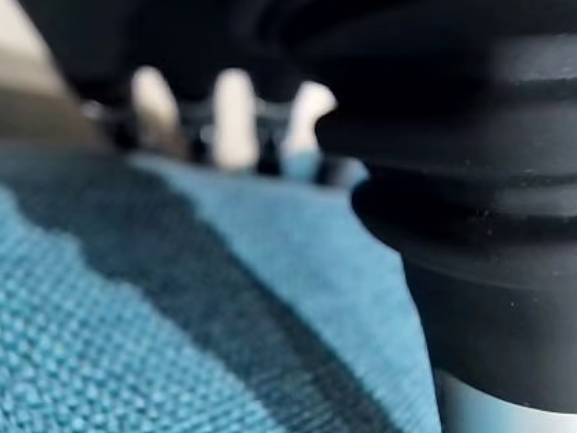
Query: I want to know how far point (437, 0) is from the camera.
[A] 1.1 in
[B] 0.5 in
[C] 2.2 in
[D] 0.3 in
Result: [C] 2.2 in
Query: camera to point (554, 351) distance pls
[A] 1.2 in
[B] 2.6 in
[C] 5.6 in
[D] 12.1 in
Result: [B] 2.6 in
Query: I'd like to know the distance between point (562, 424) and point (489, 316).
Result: 1.0 in
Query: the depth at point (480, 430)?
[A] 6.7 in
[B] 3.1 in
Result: [B] 3.1 in
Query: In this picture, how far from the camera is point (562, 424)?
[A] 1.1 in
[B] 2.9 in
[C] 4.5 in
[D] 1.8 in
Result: [B] 2.9 in
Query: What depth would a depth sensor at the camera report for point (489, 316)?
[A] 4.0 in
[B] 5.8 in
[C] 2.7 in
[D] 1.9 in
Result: [C] 2.7 in
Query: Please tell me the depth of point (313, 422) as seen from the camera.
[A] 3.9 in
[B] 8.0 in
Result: [A] 3.9 in
